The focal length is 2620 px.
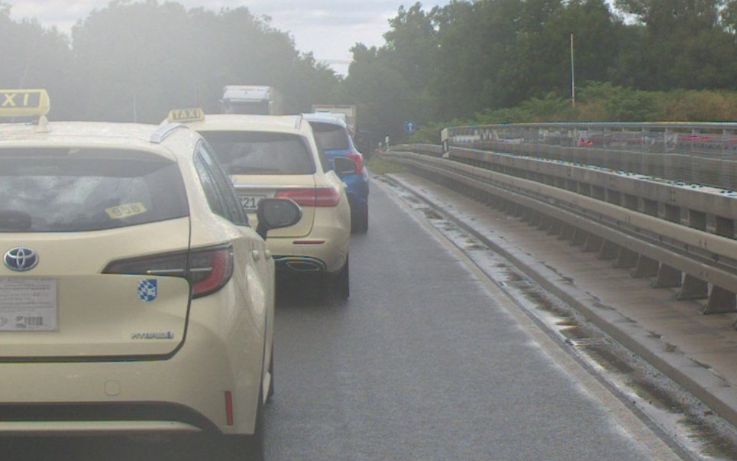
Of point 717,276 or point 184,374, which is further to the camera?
point 717,276

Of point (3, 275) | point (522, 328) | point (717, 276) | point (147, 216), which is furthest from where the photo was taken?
point (522, 328)

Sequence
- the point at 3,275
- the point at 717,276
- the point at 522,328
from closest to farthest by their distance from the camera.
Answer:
the point at 3,275 < the point at 717,276 < the point at 522,328

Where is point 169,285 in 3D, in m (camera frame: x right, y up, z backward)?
(-0.73, -0.20, -9.63)

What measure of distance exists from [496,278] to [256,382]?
1364 cm

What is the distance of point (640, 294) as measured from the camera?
804 inches

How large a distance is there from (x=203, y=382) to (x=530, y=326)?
8.95 metres

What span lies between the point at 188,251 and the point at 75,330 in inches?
20.1

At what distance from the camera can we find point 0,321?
9549mm

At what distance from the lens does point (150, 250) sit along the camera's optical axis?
9.64 metres

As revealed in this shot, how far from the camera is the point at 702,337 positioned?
1652 cm

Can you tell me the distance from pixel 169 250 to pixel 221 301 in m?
0.27

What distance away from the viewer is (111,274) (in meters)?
9.60

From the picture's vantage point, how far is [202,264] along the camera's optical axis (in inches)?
382

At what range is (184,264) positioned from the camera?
9685 mm

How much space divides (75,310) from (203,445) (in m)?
0.68

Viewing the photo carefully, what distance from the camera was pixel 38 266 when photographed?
9527 mm

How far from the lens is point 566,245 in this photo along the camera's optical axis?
89.9 feet

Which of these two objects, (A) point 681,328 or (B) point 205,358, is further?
(A) point 681,328

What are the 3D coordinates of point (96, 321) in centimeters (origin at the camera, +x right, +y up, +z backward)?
(-100, -33, -964)

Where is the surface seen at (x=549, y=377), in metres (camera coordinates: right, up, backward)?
(1.04, -0.83, -15.04)

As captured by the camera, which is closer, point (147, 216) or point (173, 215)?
point (173, 215)

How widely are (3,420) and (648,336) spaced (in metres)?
7.69
